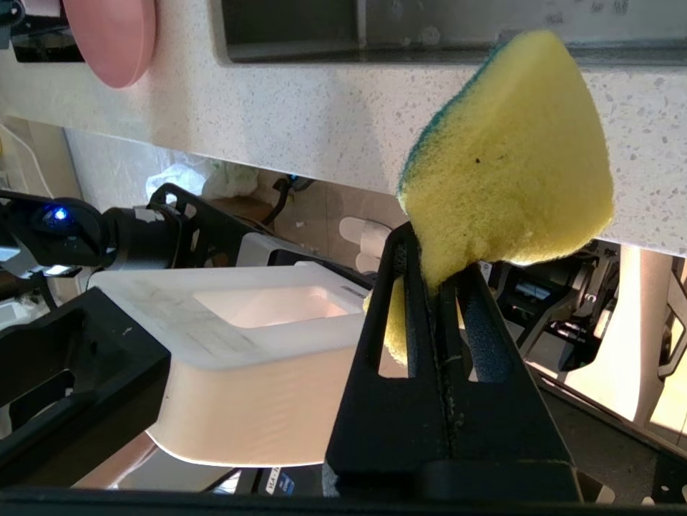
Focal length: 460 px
Checking point (313,66) against point (273,360), the one with less depth is point (273,360).
